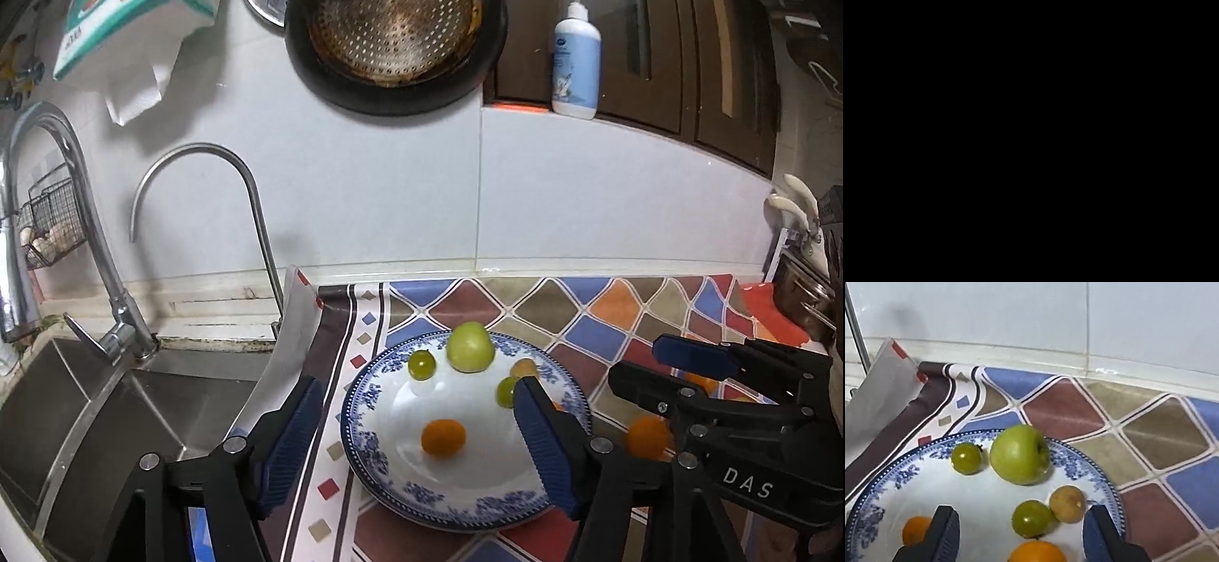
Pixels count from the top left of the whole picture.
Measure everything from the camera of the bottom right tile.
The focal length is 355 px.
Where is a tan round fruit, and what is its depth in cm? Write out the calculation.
Location: (1066, 504)
Edge pixels: (1053, 514), (1084, 494)
Apparent span = √((1084 − 1053)² + (514 − 494)²) = 37 px
Actual span ≈ 2.7 cm
Distance from the camera = focal length × actual span ÷ apparent span = 355 × 2.7 ÷ 37 = 25.9 cm
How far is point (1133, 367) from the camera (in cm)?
34.2
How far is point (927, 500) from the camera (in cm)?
29.1
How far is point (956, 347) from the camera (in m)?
0.418
